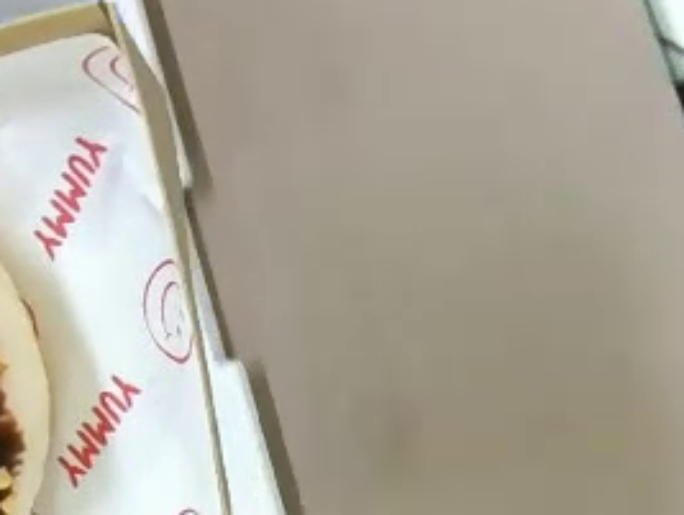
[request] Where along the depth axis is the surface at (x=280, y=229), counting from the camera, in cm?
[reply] about 50.2 cm
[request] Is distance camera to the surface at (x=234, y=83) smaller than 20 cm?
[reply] no
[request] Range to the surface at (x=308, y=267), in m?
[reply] about 0.496 m
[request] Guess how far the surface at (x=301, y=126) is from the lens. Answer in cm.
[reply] about 49.7 cm
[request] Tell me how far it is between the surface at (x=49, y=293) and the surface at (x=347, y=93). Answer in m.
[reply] about 0.315 m
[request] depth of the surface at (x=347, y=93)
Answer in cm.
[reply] about 48.6 cm
